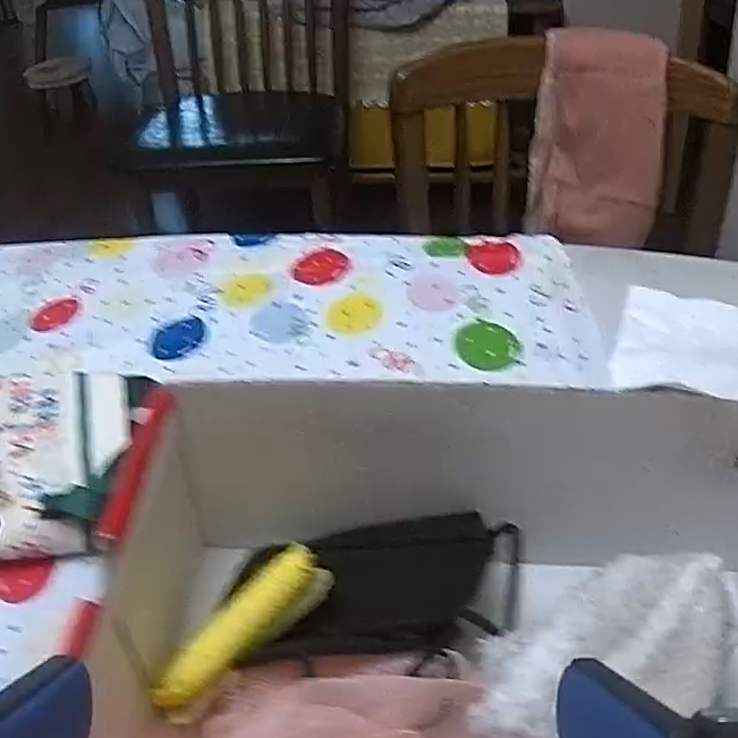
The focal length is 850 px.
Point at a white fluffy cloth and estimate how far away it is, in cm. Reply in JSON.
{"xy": [632, 642], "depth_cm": 26.9}
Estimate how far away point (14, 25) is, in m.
3.963
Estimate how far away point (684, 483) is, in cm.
34.7
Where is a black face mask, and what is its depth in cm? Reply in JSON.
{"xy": [405, 562], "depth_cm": 34.6}
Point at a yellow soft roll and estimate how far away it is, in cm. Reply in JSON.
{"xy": [240, 630], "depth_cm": 32.7}
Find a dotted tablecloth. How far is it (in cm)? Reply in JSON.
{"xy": [235, 302], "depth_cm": 56.7}
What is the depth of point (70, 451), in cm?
43.8
